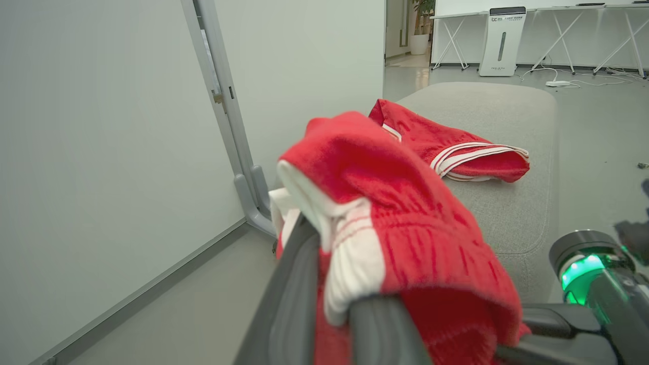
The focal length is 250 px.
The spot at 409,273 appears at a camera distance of 6 cm.
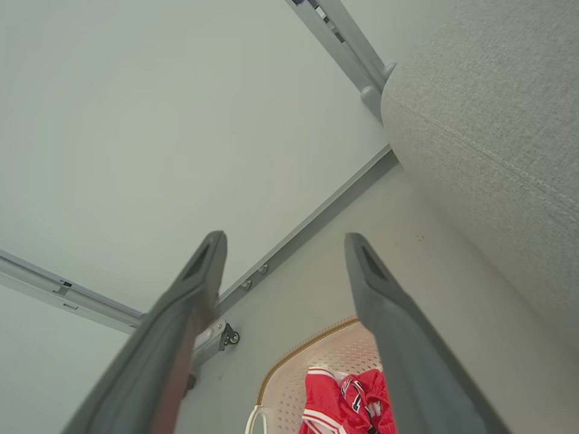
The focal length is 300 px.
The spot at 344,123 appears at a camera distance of 73 cm.
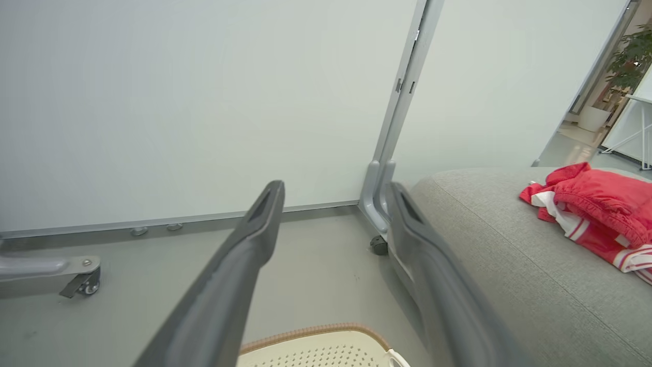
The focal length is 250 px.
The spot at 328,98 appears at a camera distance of 65 cm.
